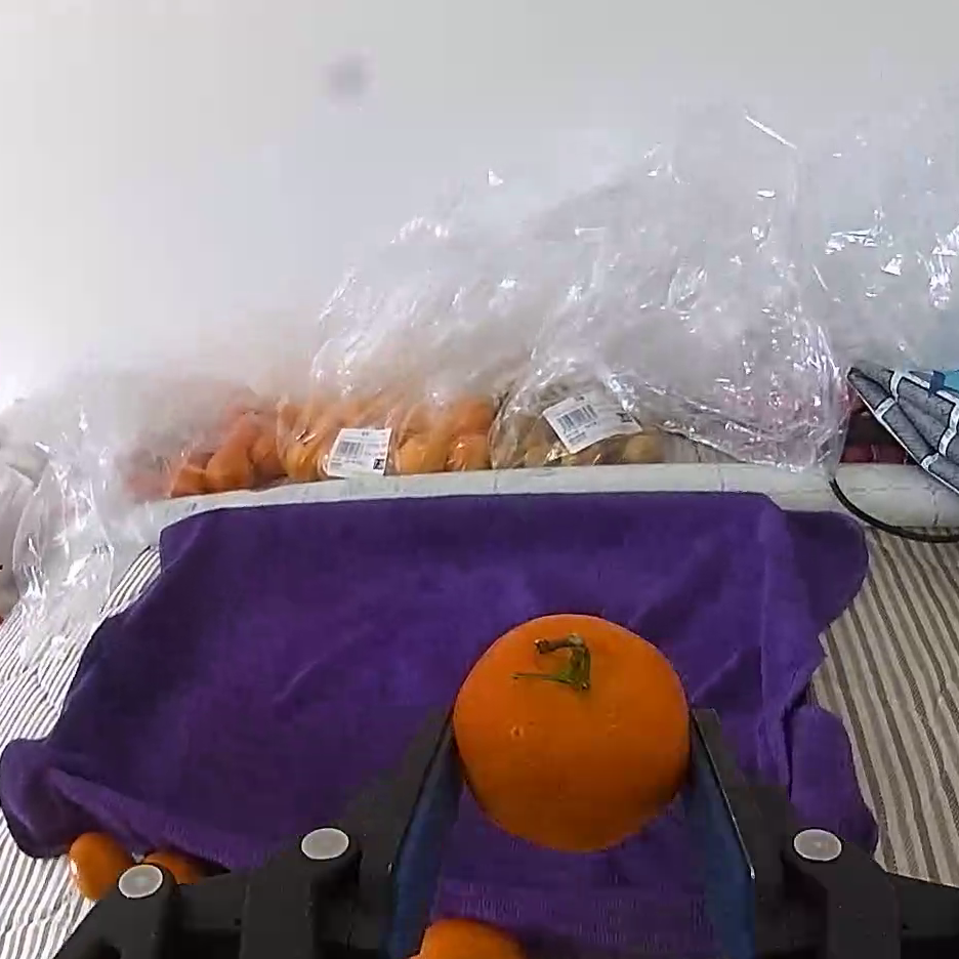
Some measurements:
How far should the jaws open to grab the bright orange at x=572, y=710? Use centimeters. It's about 3.9 centimeters across.
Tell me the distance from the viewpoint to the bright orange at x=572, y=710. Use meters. About 0.097 meters from the camera.
